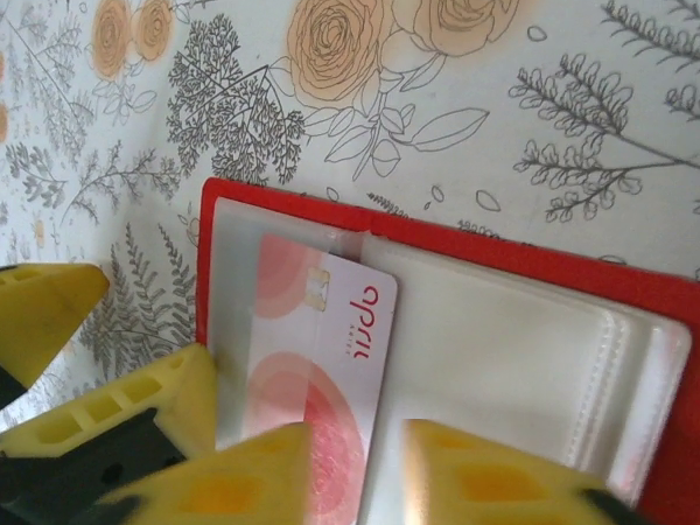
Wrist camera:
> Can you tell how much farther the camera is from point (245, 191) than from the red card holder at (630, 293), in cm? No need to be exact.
7
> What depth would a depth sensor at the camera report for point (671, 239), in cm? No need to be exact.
8
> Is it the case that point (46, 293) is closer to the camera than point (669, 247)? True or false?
false
